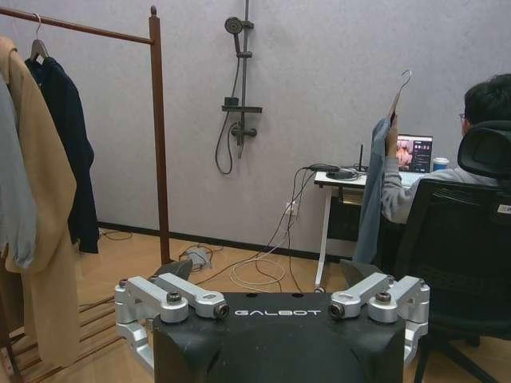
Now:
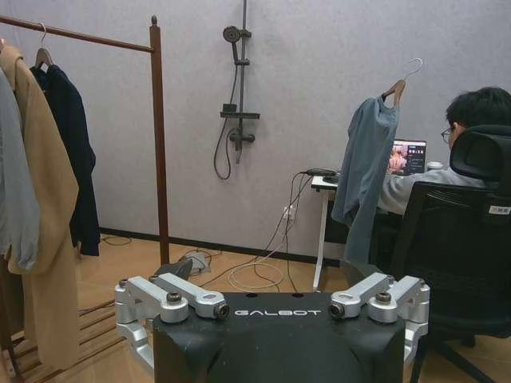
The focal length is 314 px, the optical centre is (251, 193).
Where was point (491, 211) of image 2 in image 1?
[500, 210]
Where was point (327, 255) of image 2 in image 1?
[330, 252]
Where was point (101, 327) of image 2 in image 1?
[101, 324]
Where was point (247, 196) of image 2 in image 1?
[249, 191]
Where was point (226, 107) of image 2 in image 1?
[228, 100]
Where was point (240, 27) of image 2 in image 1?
[242, 18]
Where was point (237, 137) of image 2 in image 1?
[239, 131]
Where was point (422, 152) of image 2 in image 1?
[428, 148]
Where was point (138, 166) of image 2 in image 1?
[139, 160]
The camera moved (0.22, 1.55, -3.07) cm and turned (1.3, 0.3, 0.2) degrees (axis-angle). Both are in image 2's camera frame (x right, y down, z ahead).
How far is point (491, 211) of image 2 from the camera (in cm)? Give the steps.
In image 1: (500, 210)
Lens distortion: small
Corrected for the turn = (500, 210) rotated by (-1.3, -0.3, -0.2) degrees = (498, 216)
Shift in x = 498 − 491 = 7 px, too small to triangulate
Depth by eye ≈ 93.1 cm
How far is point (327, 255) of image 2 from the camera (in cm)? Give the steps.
In image 1: (330, 252)
Lens distortion: small
Corrected for the turn = (330, 252) rotated by (-1.3, -0.3, -0.2) degrees = (329, 259)
Shift in y = 259 − 255 = 4 px, too small to triangulate
Depth by eye ≈ 245.0 cm
